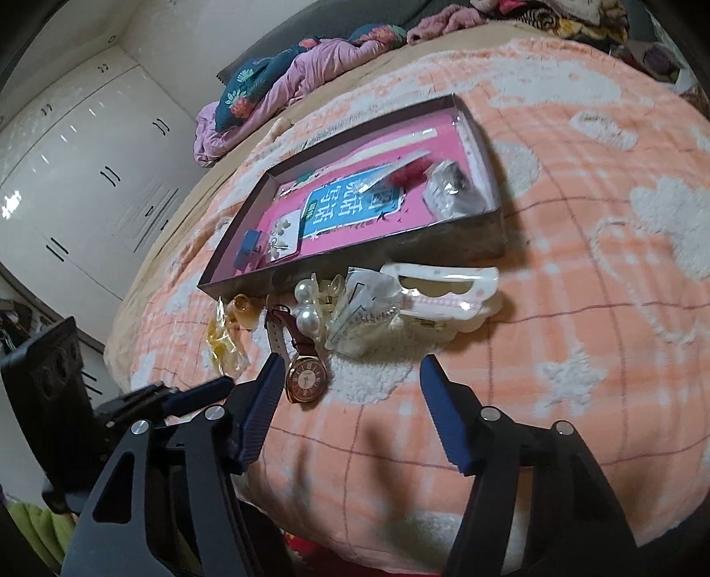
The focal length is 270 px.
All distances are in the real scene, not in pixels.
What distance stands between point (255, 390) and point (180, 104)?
3327mm

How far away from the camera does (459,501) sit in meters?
0.10

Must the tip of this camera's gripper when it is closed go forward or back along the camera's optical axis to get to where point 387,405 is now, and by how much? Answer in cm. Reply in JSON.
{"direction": "forward", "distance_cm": 2.0}

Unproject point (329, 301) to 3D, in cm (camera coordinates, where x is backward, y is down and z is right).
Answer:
(-18.9, 0.7, -1.6)

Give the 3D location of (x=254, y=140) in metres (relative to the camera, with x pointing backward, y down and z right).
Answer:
(-1.107, -0.727, -0.475)

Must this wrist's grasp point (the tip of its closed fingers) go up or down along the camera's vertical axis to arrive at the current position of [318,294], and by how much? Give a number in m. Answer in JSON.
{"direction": "up", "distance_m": 0.035}

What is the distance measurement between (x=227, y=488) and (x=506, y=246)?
7.31 inches

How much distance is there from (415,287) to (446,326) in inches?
1.16

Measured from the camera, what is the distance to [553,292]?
0.12 metres

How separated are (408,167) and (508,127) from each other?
0.12 metres

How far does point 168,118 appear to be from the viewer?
74.90 inches

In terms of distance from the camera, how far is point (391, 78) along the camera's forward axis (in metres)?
0.54

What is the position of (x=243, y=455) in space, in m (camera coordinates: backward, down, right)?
(-0.065, 0.048, -0.032)

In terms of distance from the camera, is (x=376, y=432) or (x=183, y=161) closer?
(x=376, y=432)

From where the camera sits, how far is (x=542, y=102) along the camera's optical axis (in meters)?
0.20

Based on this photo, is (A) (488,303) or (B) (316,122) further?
(B) (316,122)

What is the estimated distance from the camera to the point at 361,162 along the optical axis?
31.3 cm

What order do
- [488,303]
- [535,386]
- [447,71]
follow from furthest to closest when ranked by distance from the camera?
[447,71] → [488,303] → [535,386]

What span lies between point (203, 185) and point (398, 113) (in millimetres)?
1264

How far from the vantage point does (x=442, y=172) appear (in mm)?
172

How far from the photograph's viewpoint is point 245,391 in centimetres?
8.9

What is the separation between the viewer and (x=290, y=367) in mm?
173

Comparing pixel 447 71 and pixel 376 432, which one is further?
pixel 447 71

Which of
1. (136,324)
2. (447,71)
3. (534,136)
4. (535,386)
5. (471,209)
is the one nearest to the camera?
(535,386)

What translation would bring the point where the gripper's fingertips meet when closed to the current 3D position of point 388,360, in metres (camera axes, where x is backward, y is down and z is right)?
(-0.037, 0.006, 0.021)

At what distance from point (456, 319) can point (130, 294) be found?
1271 mm

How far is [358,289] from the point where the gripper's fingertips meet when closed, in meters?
0.04
